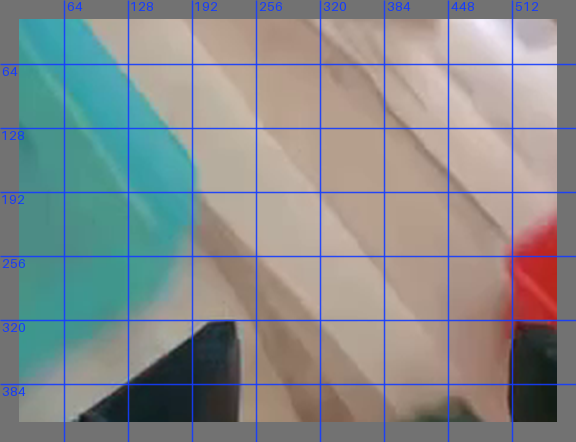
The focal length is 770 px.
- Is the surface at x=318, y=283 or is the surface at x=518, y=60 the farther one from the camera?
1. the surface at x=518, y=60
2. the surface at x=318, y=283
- 1. the surface at x=518, y=60
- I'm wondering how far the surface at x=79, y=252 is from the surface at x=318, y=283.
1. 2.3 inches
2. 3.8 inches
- 2. 3.8 inches
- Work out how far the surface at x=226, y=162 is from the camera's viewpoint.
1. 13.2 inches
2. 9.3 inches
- 1. 13.2 inches
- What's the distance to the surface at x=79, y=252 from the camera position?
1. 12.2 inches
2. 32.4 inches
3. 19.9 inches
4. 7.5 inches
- 1. 12.2 inches
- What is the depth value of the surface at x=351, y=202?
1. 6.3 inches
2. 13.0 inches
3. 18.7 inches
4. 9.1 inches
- 2. 13.0 inches
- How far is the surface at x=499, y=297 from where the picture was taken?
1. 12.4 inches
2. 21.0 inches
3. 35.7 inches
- 1. 12.4 inches
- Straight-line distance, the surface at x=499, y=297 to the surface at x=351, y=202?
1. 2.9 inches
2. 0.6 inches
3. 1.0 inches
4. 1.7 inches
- 1. 2.9 inches
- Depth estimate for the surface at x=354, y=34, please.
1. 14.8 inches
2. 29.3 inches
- 1. 14.8 inches
